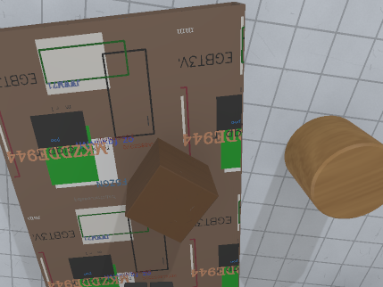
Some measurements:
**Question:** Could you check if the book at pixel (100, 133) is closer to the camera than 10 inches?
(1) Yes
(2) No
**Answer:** (1)

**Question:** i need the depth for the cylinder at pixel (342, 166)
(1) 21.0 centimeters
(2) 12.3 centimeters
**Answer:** (1)

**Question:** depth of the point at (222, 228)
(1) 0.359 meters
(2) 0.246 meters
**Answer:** (2)

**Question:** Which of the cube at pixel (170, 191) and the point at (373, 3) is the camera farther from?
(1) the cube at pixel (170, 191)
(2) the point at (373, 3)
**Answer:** (2)

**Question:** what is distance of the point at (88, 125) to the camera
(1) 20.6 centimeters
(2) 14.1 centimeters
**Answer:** (1)

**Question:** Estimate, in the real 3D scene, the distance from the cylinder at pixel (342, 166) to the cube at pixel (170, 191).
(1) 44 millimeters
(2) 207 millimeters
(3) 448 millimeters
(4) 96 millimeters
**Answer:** (4)

